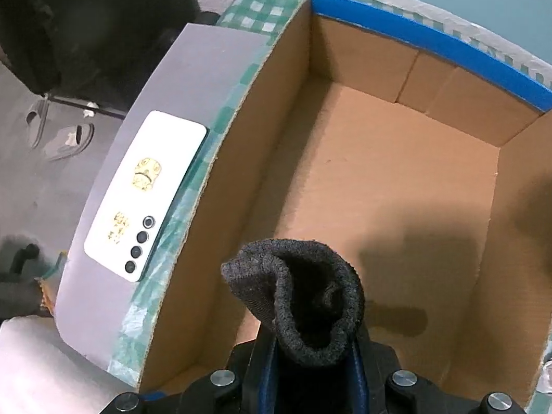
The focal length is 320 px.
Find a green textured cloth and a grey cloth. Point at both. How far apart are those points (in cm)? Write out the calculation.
Green textured cloth: at (264, 7), depth ≈ 71.4 cm
Grey cloth: at (299, 288), depth ≈ 10.4 cm
Difference across the image ≈ 66.1 cm
Depth difference = 71.4 - 10.4 = 61.0 cm
Straight-line distance = √(difference across the image² + depth difference²) = √(66.1² + 61.0²) = 89.9 cm
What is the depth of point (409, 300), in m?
0.26
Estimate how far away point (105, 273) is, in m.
0.26
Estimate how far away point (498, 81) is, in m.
0.20
